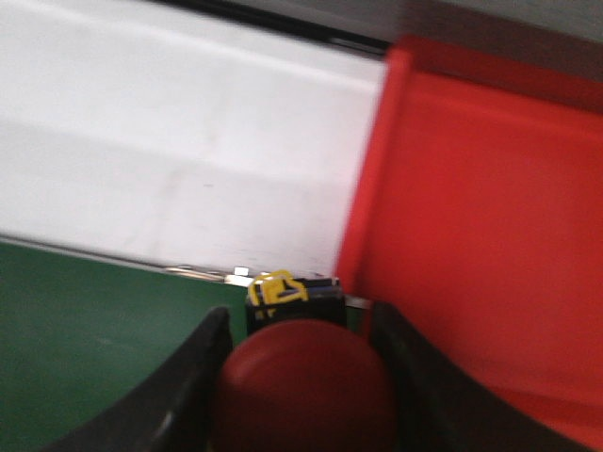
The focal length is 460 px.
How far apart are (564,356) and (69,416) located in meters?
0.309

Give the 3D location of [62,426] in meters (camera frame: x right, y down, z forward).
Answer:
(-0.115, 0.103, 0.229)

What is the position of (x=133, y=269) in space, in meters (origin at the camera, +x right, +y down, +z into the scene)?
(-0.084, 0.028, 0.238)

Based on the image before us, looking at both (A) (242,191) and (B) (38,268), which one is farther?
(A) (242,191)

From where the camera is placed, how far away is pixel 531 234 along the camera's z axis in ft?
1.084

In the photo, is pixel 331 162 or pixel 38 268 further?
pixel 331 162

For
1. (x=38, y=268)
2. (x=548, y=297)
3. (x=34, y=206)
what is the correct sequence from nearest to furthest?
(x=38, y=268) → (x=34, y=206) → (x=548, y=297)

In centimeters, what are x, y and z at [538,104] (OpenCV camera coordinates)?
(17.4, -8.0, 34.0)

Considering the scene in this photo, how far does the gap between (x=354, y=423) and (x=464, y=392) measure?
24mm

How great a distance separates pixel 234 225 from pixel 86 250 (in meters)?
0.096

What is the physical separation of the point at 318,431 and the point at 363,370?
0.014m

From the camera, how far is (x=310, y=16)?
12.42 inches

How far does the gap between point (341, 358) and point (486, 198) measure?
0.886 ft

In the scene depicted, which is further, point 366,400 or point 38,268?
point 38,268

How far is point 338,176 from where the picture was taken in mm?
326

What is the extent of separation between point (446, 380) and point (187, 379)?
0.045 m

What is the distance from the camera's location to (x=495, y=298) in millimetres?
322

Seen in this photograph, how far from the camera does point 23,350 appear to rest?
0.755 ft

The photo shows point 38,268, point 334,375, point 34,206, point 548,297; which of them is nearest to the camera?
point 334,375

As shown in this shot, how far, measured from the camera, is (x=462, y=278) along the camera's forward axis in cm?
32.1

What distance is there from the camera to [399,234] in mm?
320

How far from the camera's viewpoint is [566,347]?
322 mm

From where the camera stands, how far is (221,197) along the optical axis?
0.318 meters
